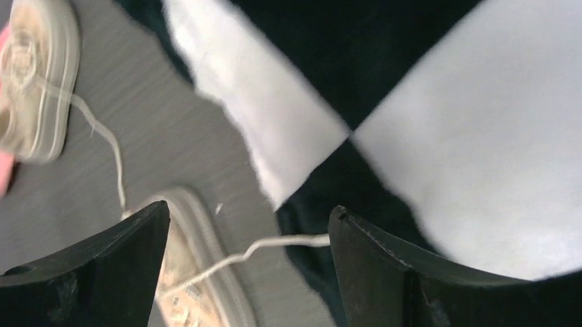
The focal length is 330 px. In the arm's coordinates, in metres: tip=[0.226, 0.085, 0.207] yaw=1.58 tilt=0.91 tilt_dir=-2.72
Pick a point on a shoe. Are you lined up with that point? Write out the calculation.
Shoe: pixel (25, 132)
Spot straight below the gripper: (343, 179)
Error right in the image: about -0.421 m
Error up in the image: about 0.055 m
Image right, in the arm's axes = (cos(yaw), sin(yaw)) = (cos(1.58), sin(1.58)) = (-0.009, 1.000)
Image up, in the arm's axes = (-sin(yaw), cos(yaw)) = (-1.000, -0.009)
Move = error right * image right + error up * image up = -0.421 * (-0.009, 1.000) + 0.055 * (-1.000, -0.009) = (-0.051, -0.421) m
Target = tip + move = (0.226, 0.085) + (-0.051, -0.421) = (0.175, -0.336) m
Length of the move = sqrt((-0.051)^2 + (-0.421)^2) = 0.424 m
Lined up (within 0.02 m)? 0.424 >= 0.02, so no
